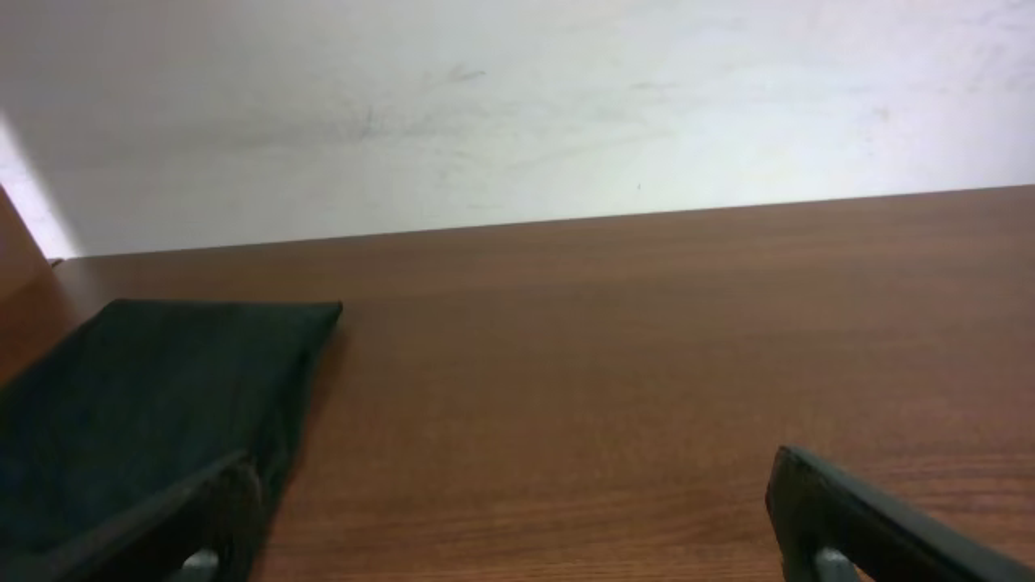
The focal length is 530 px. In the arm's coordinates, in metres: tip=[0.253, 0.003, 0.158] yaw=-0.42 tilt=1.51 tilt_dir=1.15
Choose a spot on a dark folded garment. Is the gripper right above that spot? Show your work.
Dark folded garment: pixel (147, 403)
Going straight down, the gripper lands: below the image
Offset right in the image ≈ -0.264 m
Offset up in the image ≈ 0.204 m
Image right, in the arm's axes = (cos(yaw), sin(yaw)) = (cos(-0.42), sin(-0.42)) = (0.913, -0.408)
Image up, in the arm's axes = (-sin(yaw), cos(yaw)) = (0.408, 0.913)
Move = offset right × image right + offset up × image up = -0.264 × (0.913, -0.408) + 0.204 × (0.408, 0.913) = (-0.158, 0.294) m
Target = tip + move = (0.253, 0.003) + (-0.158, 0.294) = (0.095, 0.297) m
Length of the move = √((-0.158)² + 0.294²) = 0.334 m
Lined up (within 0.02 m)? 0.334 ≥ 0.02, so no
